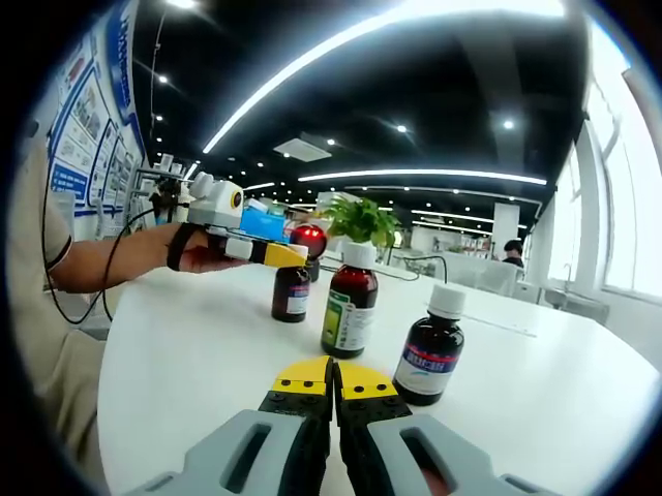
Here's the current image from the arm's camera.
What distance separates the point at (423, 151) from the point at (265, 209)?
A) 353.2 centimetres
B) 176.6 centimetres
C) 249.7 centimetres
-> A
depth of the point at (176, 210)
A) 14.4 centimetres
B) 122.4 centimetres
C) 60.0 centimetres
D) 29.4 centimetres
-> C
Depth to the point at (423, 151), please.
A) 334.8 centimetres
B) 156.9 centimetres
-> A
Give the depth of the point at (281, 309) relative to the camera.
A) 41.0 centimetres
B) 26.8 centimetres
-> B
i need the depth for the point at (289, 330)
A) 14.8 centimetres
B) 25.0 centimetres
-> B
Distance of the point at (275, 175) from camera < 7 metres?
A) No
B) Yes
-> B
